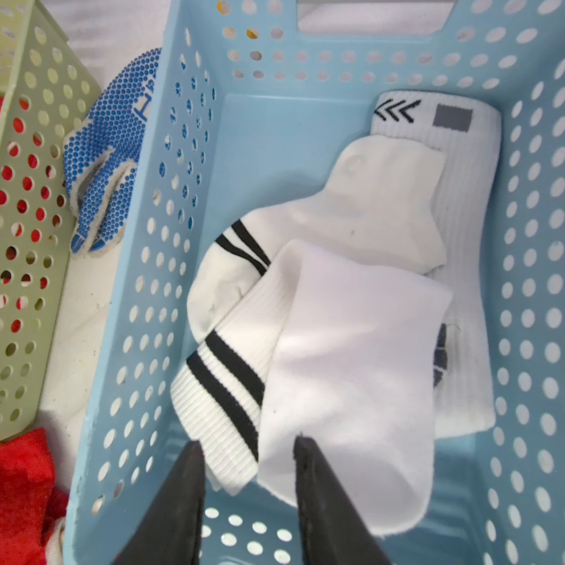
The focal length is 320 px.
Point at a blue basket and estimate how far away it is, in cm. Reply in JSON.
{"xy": [259, 107], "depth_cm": 24.1}
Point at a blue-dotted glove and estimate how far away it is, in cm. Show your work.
Pixel: (102, 146)
Edge pixels: (80, 252), (117, 75)
Span in pixels = sqrt((117 - 80)^2 + (252 - 75)^2) = 181 px
Actual span: about 13.9 cm
Distance from the camera = focal length * actual span / span in pixels = 320 * 13.9 / 181 = 24.6 cm
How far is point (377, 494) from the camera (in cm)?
12.6
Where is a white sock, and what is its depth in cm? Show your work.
Pixel: (366, 218)
Edge pixels: (199, 264), (433, 193)
Span in pixels = sqrt((433 - 199)^2 + (264 - 193)^2) = 245 px
Actual span: about 15.0 cm
Distance from the camera = focal length * actual span / span in pixels = 320 * 15.0 / 245 = 19.6 cm
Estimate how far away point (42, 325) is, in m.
0.239
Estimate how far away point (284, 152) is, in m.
0.234
